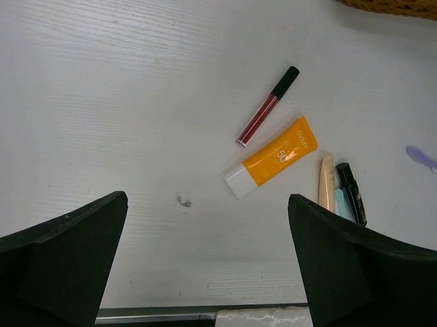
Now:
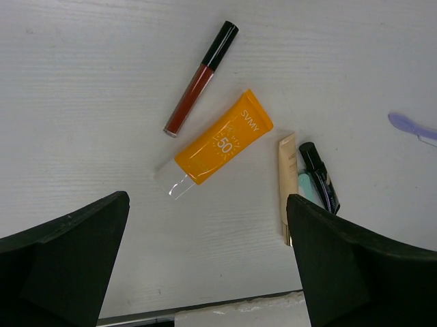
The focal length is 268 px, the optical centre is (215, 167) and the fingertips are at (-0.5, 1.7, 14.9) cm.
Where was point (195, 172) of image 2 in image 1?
[258, 175]
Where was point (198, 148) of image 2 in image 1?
[262, 156]
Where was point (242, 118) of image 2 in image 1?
[297, 136]
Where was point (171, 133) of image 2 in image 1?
[242, 143]
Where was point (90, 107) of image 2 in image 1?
[185, 117]
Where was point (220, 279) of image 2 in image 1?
[261, 281]
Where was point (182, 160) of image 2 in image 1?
[249, 165]
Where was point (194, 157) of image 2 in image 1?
[259, 163]
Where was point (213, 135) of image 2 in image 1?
[275, 147]
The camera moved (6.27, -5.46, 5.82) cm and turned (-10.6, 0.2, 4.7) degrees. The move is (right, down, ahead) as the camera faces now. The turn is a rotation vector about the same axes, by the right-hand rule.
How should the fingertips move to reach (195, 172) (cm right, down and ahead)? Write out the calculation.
Match in image 1: (258, 175)
Lens distortion: small
Without the rotation = (258, 175) rotated by (10.6, -0.2, -4.7) degrees = (256, 122)
Parallax in x = 256 - 195 = 61 px
Pixels from centre = 256 - 215 = 41 px
Depth = (focal length * move right - pixels from centre * move ahead) / parallax = (268 * 6.27 - 41 * 5.82) / 61 = (1680.36 - 238.62) / 61 = 1441.74 / 61 = 23.6 cm
Right of the camera = (x - centre x) * depth / focal length = (195 - 215) * 23.6 / 268 = -1.8 cm
Down from the camera = (y - centre y) * depth / focal length = (172 - 167) * 23.6 / 268 = 0.4 cm
From the fingertips = (right, down, depth) - fingertips = (-1.8, 0.4, 23.6) - (-0.5, 1.7, 14.9) = (-1.3, -1.3, 8.7) cm
Between the fingers? no
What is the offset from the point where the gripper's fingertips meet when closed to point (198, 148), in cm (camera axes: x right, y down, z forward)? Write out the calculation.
Match in image 1: (262, 156)
Lens distortion: small
Without the rotation = (262, 156) rotated by (10.6, -0.2, -4.7) degrees = (259, 102)
Parallax in x = 259 - 198 = 61 px
Pixels from centre = 259 - 215 = 44 px
Depth = (focal length * move right - pixels from centre * move ahead) / parallax = (268 * 6.27 - 44 * 5.82) / 61 = (1680.36 - 256.08) / 61 = 1424.28 / 61 = 23.3 cm
Right of the camera = (x - centre x) * depth / focal length = (198 - 215) * 23.3 / 268 = -1.5 cm
Down from the camera = (y - centre y) * depth / focal length = (148 - 167) * 23.3 / 268 = -1.7 cm
From the fingertips = (right, down, depth) - fingertips = (-1.5, -1.7, 23.3) - (-0.5, 1.7, 14.9) = (-1.0, -3.4, 8.4) cm
Between the fingers? no
